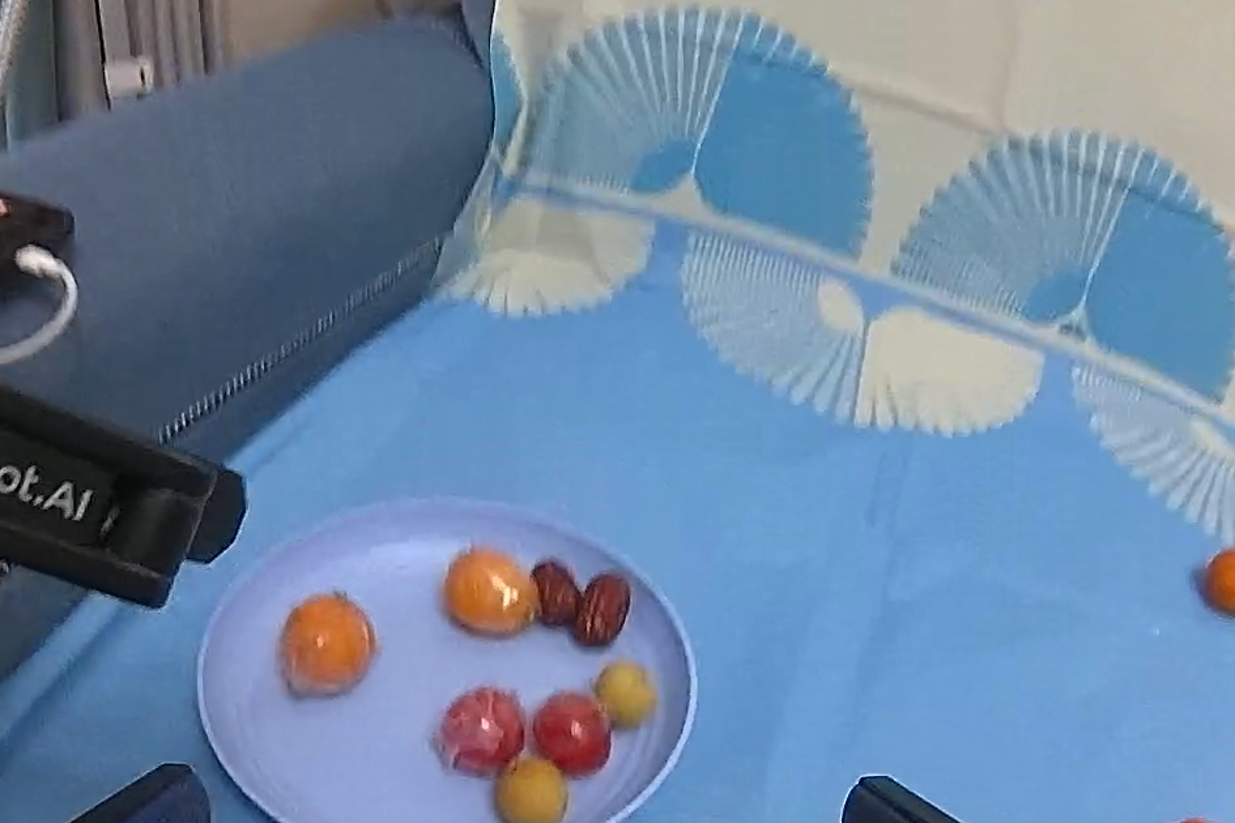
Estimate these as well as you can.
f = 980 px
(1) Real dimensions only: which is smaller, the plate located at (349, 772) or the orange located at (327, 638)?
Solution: the orange
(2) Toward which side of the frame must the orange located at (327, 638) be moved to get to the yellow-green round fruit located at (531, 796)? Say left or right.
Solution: right
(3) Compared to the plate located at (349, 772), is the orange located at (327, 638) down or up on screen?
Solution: up
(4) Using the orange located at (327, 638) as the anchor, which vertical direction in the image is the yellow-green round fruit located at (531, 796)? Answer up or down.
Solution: down
